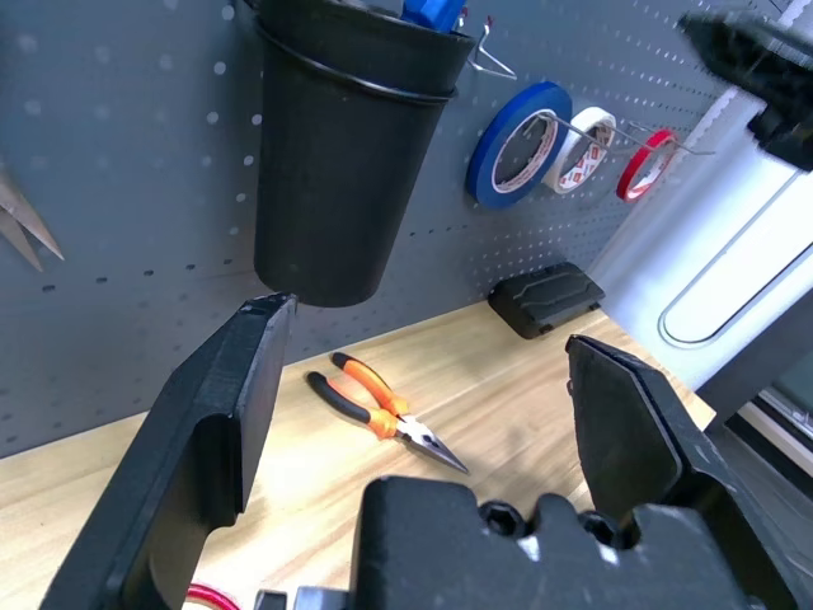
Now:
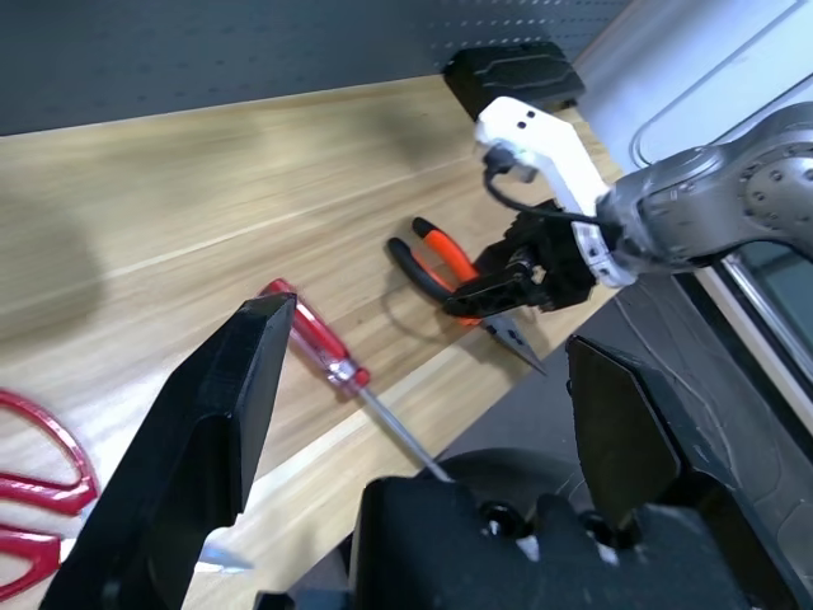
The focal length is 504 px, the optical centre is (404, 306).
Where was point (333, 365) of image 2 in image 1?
hidden
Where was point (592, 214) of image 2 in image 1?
hidden
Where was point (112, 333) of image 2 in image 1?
[272, 538]
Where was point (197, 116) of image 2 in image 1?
[316, 361]
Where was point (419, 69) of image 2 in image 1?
[469, 299]
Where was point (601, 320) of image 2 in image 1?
hidden
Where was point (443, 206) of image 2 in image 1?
[504, 408]
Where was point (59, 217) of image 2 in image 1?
hidden
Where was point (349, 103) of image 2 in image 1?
[421, 334]
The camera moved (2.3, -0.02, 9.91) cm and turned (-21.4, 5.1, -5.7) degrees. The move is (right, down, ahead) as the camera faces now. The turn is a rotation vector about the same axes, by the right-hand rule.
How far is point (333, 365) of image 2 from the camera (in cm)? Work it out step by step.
Same point in image 1: hidden, so can't triangulate
Depth ≈ 30.5 cm
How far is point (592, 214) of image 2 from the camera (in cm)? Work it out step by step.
Same point in image 1: hidden, so can't triangulate
Depth ≈ 29.7 cm
